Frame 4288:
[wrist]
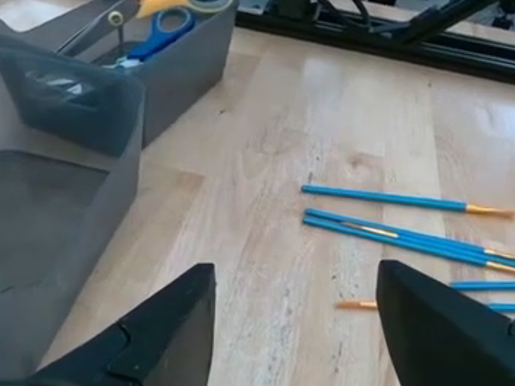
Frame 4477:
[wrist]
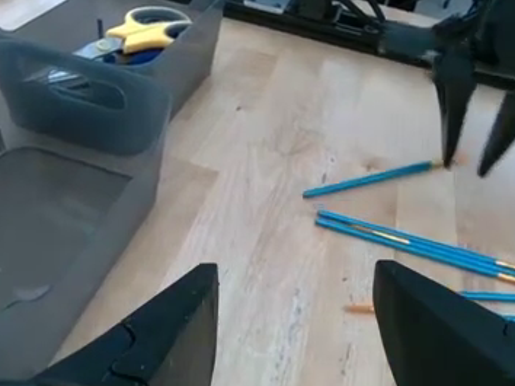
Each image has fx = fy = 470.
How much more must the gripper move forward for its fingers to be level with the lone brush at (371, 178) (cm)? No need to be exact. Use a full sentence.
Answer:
Ignoring sideways offset, the lone brush at (371, 178) is ahead of the fingertips along the gripper's axis by 27 centimeters.
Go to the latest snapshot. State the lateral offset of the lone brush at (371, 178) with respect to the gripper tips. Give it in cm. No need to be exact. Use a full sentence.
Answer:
Compared with the fingertips, the lone brush at (371, 178) sits off to the side by 9 centimeters to the right.
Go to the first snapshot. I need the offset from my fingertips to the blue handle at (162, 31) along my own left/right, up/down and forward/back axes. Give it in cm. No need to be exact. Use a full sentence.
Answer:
To touch the blue handle at (162, 31), the robot must shift its gripper 9 centimeters to the left, 5 centimeters up and 35 centimeters forward.
